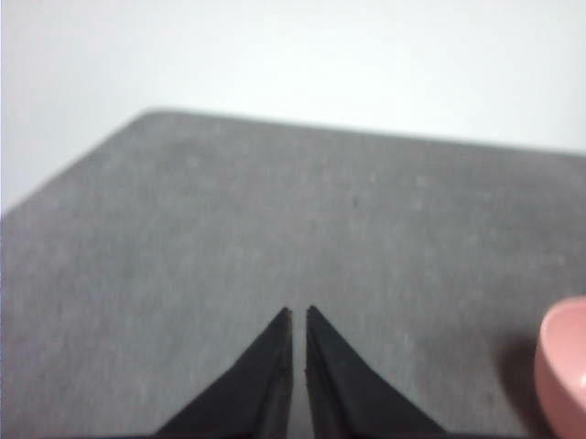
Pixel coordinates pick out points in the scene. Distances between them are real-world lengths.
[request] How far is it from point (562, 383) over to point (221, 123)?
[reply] 62.4 centimetres
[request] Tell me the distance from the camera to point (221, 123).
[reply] 71.5 centimetres
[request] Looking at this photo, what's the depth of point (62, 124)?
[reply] 74.1 centimetres
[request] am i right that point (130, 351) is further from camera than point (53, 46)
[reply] no
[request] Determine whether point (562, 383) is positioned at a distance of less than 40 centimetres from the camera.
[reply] yes
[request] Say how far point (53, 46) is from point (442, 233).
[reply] 68.0 centimetres
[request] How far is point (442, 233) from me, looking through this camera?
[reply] 44.3 centimetres
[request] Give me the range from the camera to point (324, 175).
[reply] 55.2 centimetres
